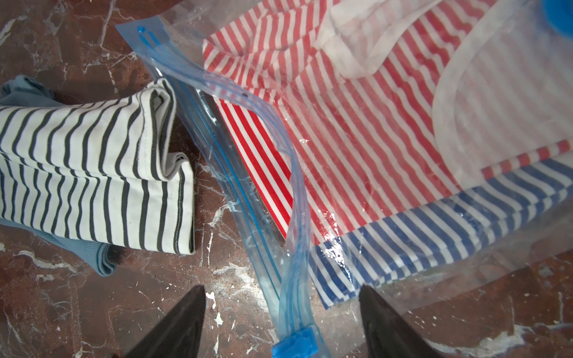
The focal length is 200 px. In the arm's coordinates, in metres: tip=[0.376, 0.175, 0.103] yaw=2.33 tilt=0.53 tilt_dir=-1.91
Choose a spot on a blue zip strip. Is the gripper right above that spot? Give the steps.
Blue zip strip: at (236, 173)
Going straight down, the gripper lands at: (302, 249)
Gap right in the image ≈ -0.072 m
Gap up in the image ≈ 0.057 m
Image right, in the arm's axes = (cos(yaw), sin(yaw)) = (cos(2.33), sin(2.33)) = (-0.688, 0.725)
Image up, in the arm's axes = (-sin(yaw), cos(yaw)) = (-0.725, -0.688)
Move = gap right × image right + gap up × image up = -0.072 × (-0.688, 0.725) + 0.057 × (-0.725, -0.688) = (0.008, -0.091) m
New position = tip + move = (0.376, 0.175) + (0.008, -0.091) = (0.384, 0.084) m
Distance to move = √(0.008² + (-0.091)²) = 0.091 m
Lined up (within 0.02 m)? 0.091 ≥ 0.02, so no
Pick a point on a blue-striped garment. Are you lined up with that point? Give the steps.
Blue-striped garment: at (449, 228)
Going straight down, the gripper lands at: (302, 249)
Gap right in the image ≈ 0.101 m
Gap up in the image ≈ 0.020 m
Image right, in the arm's axes = (cos(yaw), sin(yaw)) = (cos(2.33), sin(2.33)) = (-0.688, 0.725)
Image up, in the arm's axes = (-sin(yaw), cos(yaw)) = (-0.725, -0.688)
Move = gap right × image right + gap up × image up = 0.101 × (-0.688, 0.725) + 0.020 × (-0.725, -0.688) = (-0.084, 0.059) m
New position = tip + move = (0.376, 0.175) + (-0.084, 0.059) = (0.292, 0.234) m
Distance to move = √((-0.084)² + 0.059²) = 0.103 m
Lined up (within 0.02 m)? 0.103 ≥ 0.02, so no
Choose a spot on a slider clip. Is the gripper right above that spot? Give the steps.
Slider clip: at (293, 344)
Going straight down, the gripper lands at: (302, 249)
Gap right in the image ≈ -0.001 m
Gap up in the image ≈ -0.052 m
Image right, in the arm's axes = (cos(yaw), sin(yaw)) = (cos(2.33), sin(2.33)) = (-0.688, 0.725)
Image up, in the arm's axes = (-sin(yaw), cos(yaw)) = (-0.725, -0.688)
Move = gap right × image right + gap up × image up = -0.001 × (-0.688, 0.725) + (-0.052) × (-0.725, -0.688) = (0.038, 0.035) m
New position = tip + move = (0.376, 0.175) + (0.038, 0.035) = (0.414, 0.210) m
Distance to move = √(0.038² + 0.035²) = 0.052 m
Lined up (within 0.02 m)? 0.052 ≥ 0.02, so no
